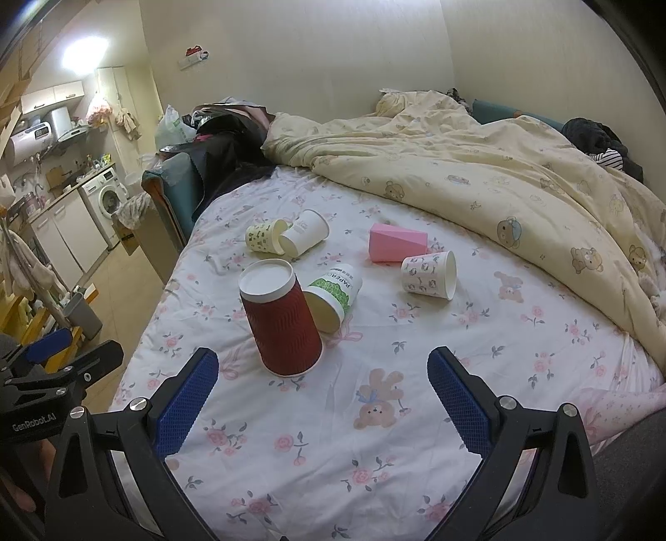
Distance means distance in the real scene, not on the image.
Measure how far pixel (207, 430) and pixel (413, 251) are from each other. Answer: 39.2 centimeters.
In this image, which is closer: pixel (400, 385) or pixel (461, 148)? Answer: Pixel (400, 385).
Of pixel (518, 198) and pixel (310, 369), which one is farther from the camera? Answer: Pixel (518, 198).
